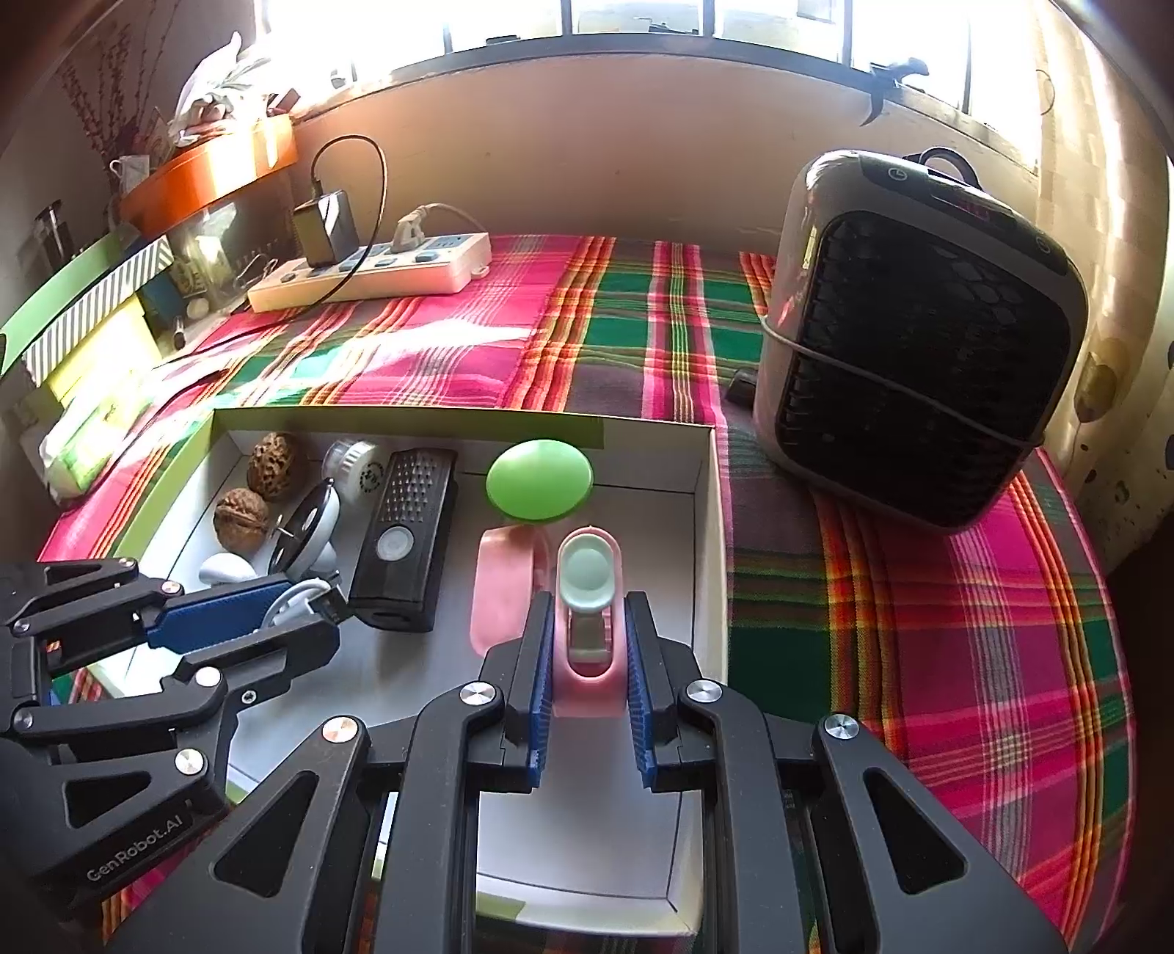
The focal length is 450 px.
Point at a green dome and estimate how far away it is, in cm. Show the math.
Position in the image: (540, 479)
Edges: (488, 498), (590, 464)
Span in the image = sqrt((590 - 488)^2 + (498 - 464)^2) = 108 px
Real span: about 3.3 cm
Distance from the camera = focal length * real span / span in the image = 450 * 3.3 / 108 = 13.8 cm
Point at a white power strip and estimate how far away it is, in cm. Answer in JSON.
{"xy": [375, 272], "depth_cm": 29.8}
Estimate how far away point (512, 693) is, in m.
0.079
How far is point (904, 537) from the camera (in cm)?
15.4
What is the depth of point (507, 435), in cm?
16.0
